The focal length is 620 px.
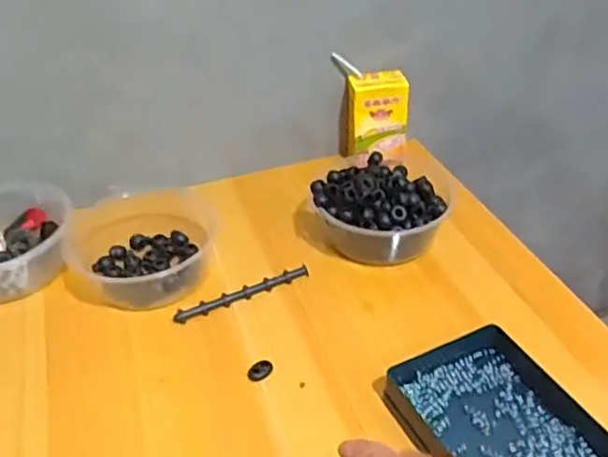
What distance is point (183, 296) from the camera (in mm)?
585

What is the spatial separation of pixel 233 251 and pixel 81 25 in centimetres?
26.8

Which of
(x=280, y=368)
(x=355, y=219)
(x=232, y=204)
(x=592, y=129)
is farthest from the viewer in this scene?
(x=592, y=129)

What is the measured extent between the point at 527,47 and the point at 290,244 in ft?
1.38

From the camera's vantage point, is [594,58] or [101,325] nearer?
[101,325]

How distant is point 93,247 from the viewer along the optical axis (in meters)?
0.63

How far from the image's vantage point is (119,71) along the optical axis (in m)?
0.65

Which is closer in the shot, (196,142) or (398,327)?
(398,327)

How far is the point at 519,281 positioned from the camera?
1.912ft

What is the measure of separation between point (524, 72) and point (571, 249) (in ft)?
1.15

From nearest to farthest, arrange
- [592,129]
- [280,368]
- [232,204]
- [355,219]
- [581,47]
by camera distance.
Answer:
[280,368] < [355,219] < [232,204] < [581,47] < [592,129]

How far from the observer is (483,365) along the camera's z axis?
0.50 metres

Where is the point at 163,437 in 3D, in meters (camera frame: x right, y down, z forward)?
(-0.106, 0.158, 0.468)

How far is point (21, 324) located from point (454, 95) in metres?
0.56

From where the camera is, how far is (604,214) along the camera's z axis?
1034 mm

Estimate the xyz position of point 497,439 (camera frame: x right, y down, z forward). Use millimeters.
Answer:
(140, 153, 449)

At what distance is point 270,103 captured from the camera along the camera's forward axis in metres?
0.73

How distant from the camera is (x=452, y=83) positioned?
0.79 metres

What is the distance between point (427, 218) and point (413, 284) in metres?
0.06

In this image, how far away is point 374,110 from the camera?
28.08 inches

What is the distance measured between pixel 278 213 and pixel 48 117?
0.844ft

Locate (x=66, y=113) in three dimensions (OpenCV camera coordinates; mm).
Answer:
(-245, -118, 639)
